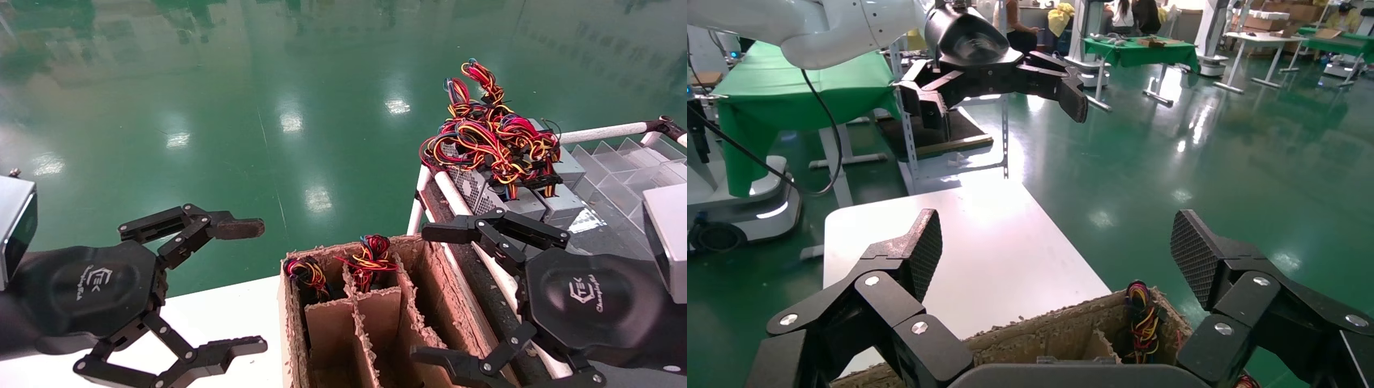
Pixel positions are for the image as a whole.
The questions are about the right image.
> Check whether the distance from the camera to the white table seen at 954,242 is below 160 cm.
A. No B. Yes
B
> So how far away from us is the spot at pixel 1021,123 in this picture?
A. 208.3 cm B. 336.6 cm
B
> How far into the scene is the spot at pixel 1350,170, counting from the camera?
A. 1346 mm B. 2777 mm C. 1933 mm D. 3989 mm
B
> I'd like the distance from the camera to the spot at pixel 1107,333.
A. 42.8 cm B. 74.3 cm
A
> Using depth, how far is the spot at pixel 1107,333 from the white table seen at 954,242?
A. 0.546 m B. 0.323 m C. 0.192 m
A
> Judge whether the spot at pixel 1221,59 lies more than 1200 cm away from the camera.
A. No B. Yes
A
